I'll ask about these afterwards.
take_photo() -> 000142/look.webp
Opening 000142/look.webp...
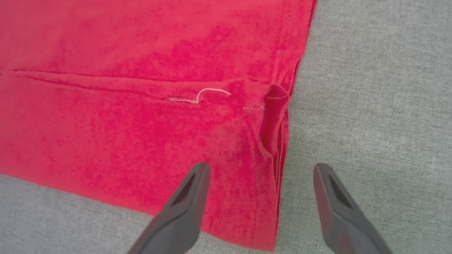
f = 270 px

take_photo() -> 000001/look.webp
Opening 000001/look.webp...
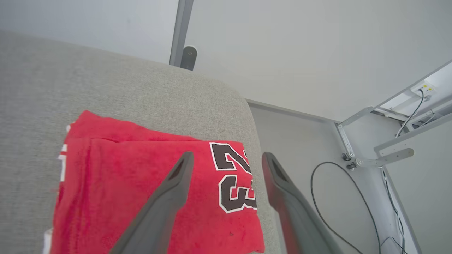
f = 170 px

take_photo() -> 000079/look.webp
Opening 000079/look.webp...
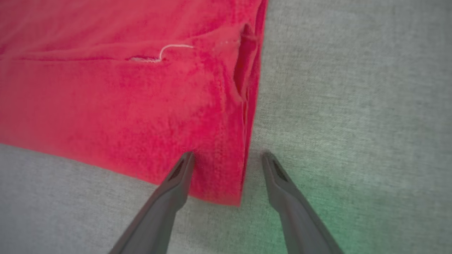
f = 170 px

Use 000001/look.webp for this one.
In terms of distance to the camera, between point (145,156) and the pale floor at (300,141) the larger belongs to the pale floor at (300,141).
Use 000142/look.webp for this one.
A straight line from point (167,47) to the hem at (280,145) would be 98 mm long.
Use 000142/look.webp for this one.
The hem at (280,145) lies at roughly 152 mm from the camera.
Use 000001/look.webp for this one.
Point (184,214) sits 173 mm from the camera.
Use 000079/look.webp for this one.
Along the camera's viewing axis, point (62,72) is 128 mm out.
